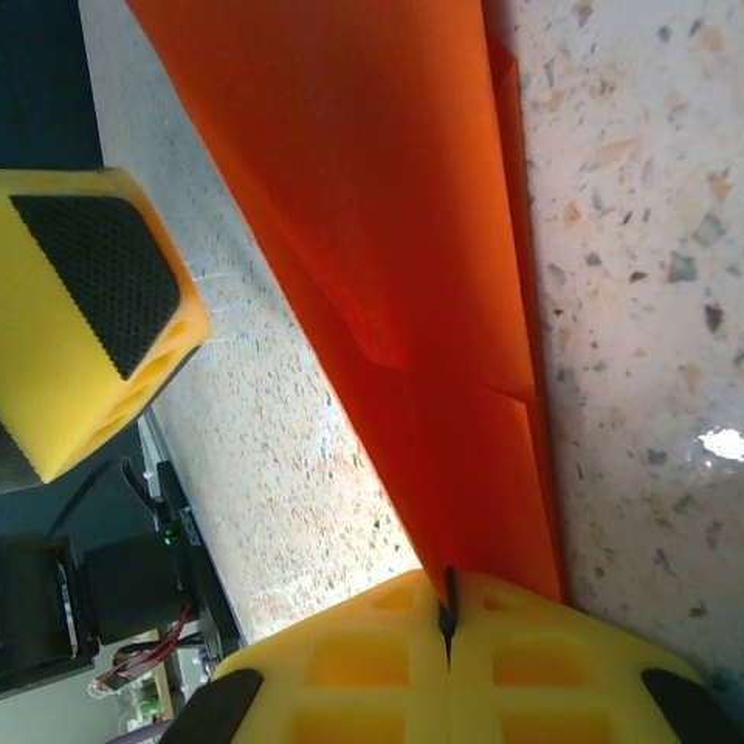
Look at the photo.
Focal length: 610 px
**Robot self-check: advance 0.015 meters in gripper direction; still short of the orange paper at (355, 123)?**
Yes.

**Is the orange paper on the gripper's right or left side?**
left

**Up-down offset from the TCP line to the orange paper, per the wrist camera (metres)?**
up: 0.066

